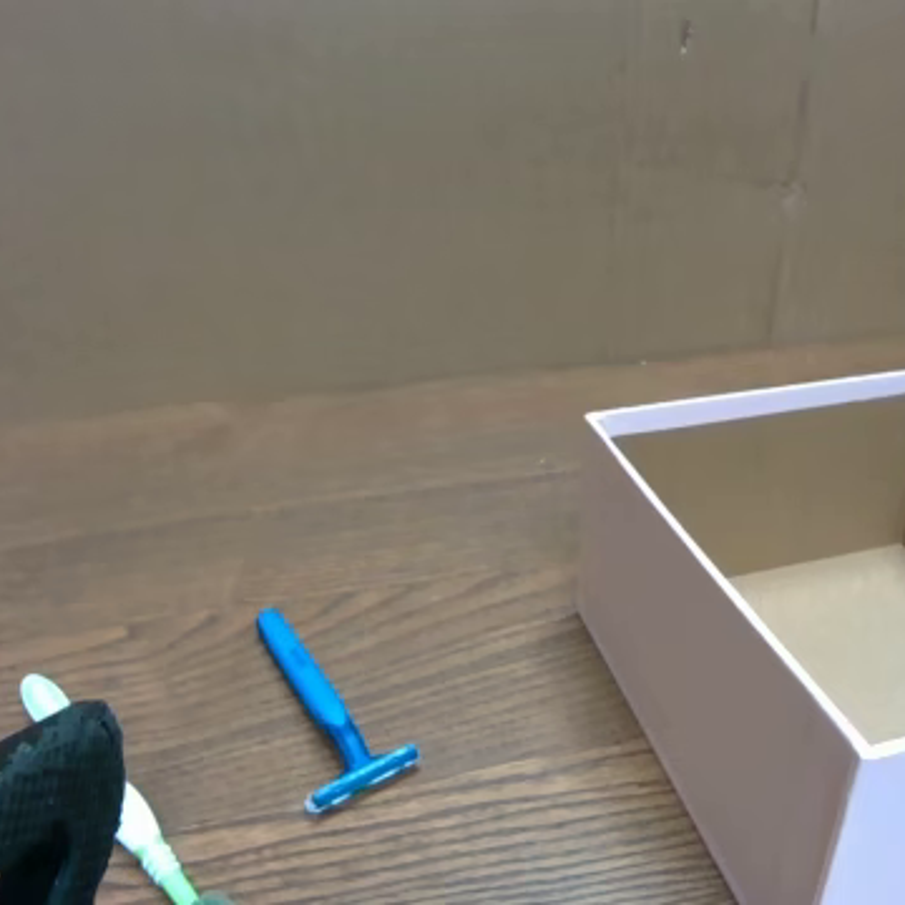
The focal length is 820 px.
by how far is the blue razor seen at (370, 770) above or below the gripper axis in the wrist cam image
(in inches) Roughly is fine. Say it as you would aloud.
down: six inches

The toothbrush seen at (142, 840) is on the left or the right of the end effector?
left

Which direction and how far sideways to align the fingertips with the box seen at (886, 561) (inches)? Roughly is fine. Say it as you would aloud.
right: seven inches

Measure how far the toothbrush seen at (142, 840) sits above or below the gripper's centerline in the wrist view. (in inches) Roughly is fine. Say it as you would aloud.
down: six inches

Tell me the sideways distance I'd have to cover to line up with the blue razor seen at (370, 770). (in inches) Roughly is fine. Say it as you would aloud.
left: two inches

